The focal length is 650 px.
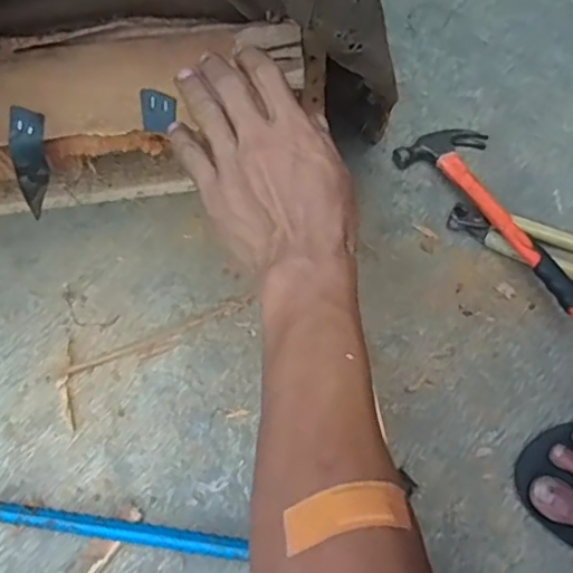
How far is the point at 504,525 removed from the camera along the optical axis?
570 millimetres

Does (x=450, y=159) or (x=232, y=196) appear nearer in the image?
(x=232, y=196)

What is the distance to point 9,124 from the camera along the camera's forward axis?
495 millimetres

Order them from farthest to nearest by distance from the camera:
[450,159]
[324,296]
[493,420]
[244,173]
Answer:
[450,159], [493,420], [244,173], [324,296]

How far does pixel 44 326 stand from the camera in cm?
65.0

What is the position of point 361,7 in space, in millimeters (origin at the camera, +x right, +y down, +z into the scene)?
(50, -187, 423)

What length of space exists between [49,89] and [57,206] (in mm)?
217

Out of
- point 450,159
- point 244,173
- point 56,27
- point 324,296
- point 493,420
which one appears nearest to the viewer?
point 324,296

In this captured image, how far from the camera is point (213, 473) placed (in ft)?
1.951

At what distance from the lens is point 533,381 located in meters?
0.619

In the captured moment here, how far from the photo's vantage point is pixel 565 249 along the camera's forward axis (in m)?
0.652

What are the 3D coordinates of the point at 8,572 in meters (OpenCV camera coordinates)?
(-0.231, 0.237, 0.568)

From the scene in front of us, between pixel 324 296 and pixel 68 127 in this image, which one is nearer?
pixel 324 296

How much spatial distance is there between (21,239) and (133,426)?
0.233 m

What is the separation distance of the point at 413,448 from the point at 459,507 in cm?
6.2

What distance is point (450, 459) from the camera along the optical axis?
59.2cm

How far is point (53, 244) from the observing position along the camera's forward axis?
681 millimetres

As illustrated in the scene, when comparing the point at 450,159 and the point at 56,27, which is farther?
the point at 450,159

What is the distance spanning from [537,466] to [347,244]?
1.047 ft

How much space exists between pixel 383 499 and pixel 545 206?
50.1 centimetres

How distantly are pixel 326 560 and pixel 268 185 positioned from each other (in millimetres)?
211

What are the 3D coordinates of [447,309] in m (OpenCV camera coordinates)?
(0.160, 0.023, 0.646)

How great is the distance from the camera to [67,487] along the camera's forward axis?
0.591 meters
